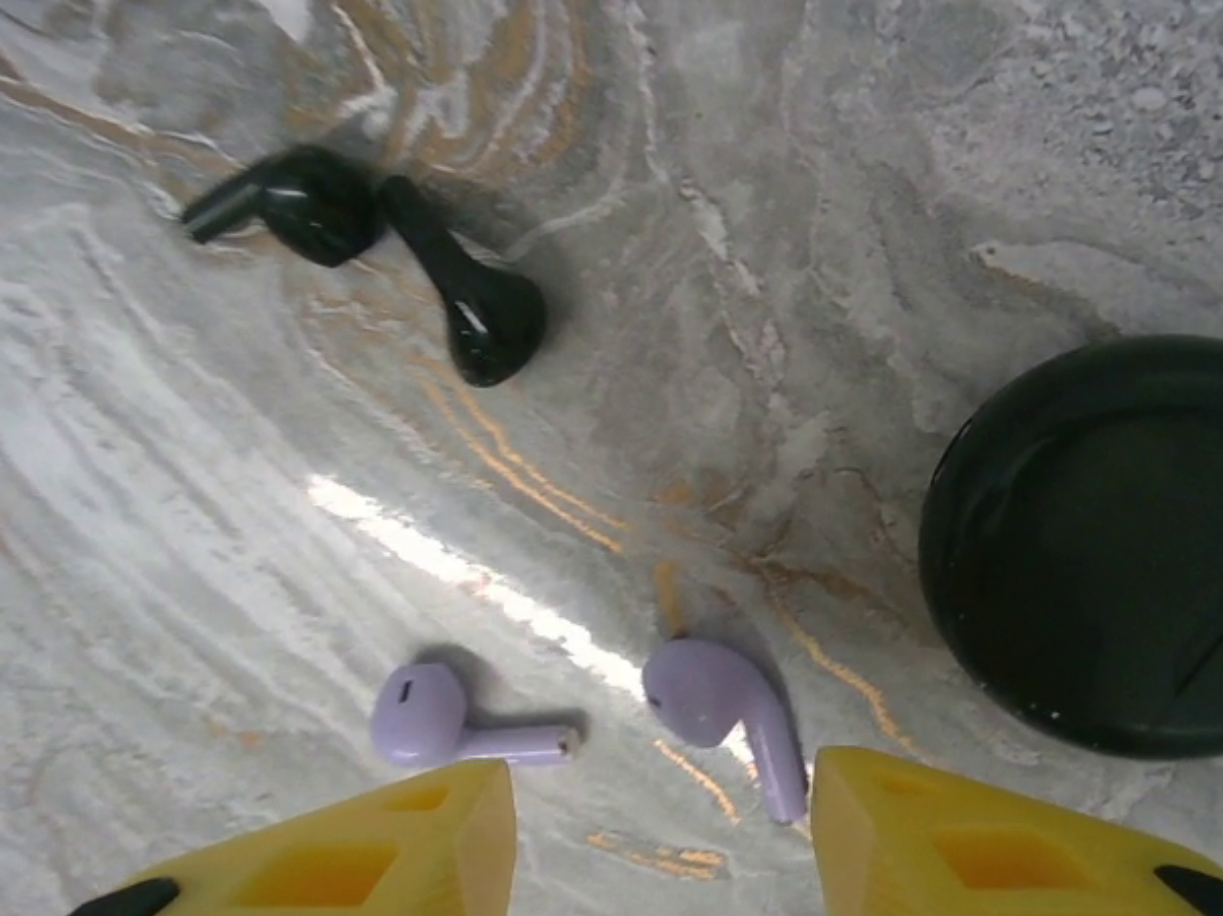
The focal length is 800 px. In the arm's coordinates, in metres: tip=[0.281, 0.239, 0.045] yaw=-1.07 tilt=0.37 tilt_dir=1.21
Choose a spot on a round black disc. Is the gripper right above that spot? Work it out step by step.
Round black disc: pixel (1118, 537)
Where the gripper would land: (703, 697)
Error right in the image ≈ 0.049 m
Error up in the image ≈ 0.030 m
Image right, in the arm's axes = (cos(yaw), sin(yaw)) = (cos(-1.07), sin(-1.07)) = (0.480, -0.877)
Image up, in the arm's axes = (-sin(yaw), cos(yaw)) = (0.877, 0.480)
Move = error right × image right + error up × image up = 0.049 × (0.480, -0.877) + 0.030 × (0.877, 0.480) = (0.050, -0.029) m
Goal = tip + move = (0.281, 0.239) + (0.050, -0.029) = (0.331, 0.210) m
Length of the move = √(0.050² + (-0.029)²) = 0.058 m
Lined up (within 0.02 m)? 0.058 ≥ 0.02, so no
